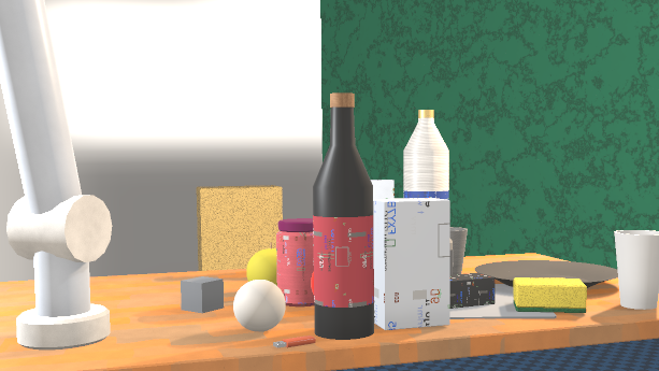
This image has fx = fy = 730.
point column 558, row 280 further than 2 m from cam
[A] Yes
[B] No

[B] No

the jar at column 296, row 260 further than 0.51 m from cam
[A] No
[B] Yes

[B] Yes

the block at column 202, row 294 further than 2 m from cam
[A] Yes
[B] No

[B] No

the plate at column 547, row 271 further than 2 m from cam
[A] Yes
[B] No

[B] No

